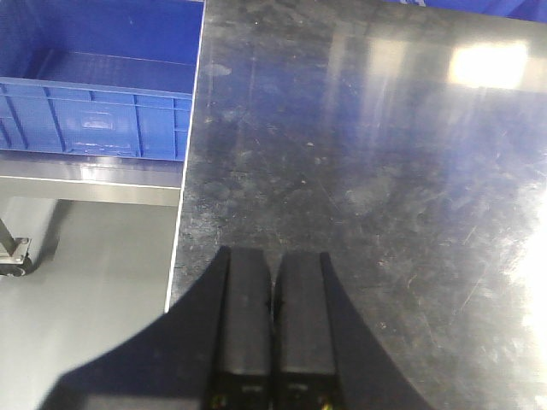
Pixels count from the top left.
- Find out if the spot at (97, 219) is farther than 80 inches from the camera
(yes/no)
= no
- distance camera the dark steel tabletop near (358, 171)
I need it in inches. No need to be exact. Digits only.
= 13
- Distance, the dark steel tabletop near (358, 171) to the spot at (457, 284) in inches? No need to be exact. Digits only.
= 4
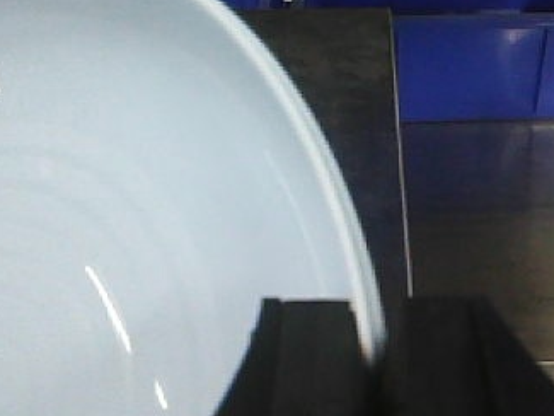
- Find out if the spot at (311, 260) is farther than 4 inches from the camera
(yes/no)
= yes
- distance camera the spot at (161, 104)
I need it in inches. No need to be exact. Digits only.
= 6
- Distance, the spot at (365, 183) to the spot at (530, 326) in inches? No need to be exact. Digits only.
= 20
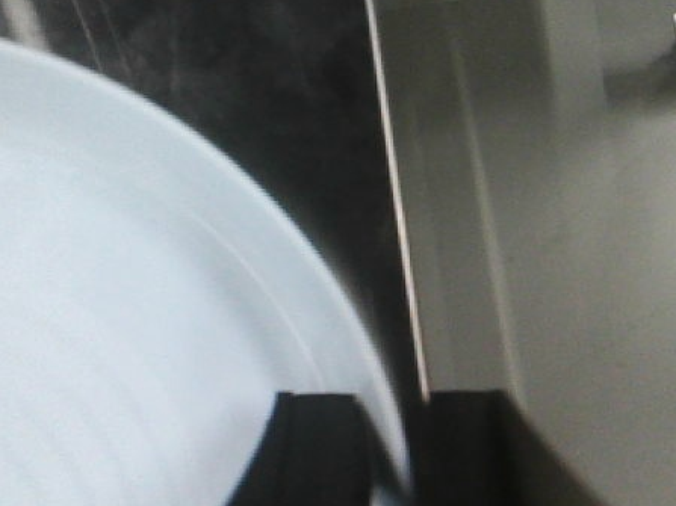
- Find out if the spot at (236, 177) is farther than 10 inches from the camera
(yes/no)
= no
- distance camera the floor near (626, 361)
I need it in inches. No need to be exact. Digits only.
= 34
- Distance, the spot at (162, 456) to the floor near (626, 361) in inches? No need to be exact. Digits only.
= 32
